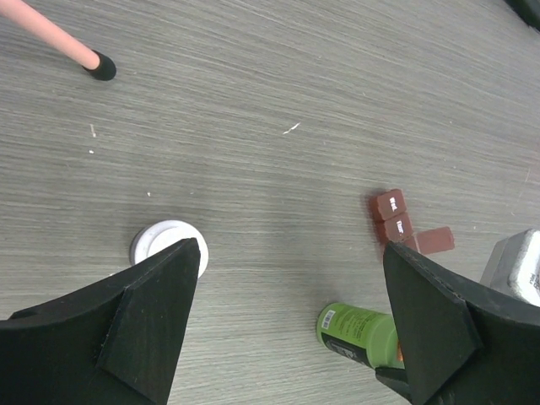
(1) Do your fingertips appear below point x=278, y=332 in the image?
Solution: No.
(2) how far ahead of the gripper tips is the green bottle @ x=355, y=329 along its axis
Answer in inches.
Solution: I'd say 1.6 in.
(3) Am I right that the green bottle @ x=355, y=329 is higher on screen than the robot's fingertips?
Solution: No.
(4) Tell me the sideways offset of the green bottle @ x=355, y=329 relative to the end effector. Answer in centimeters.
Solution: My estimate is 5.6 cm to the right.
